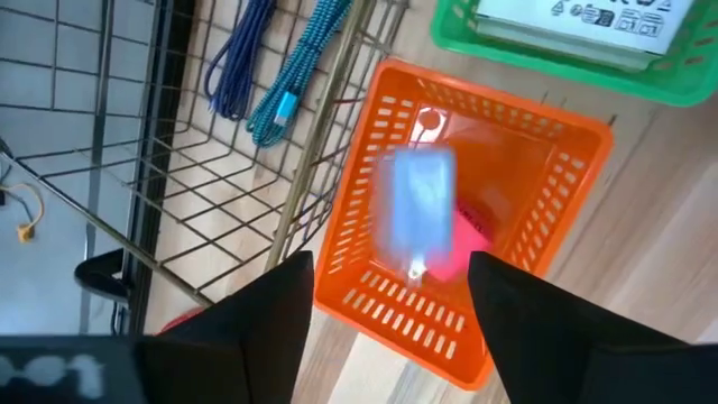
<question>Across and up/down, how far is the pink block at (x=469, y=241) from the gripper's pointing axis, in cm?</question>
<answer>Right: 5.7 centimetres / down: 4.4 centimetres</answer>
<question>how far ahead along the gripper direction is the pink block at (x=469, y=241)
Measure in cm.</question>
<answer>11.0 centimetres</answer>
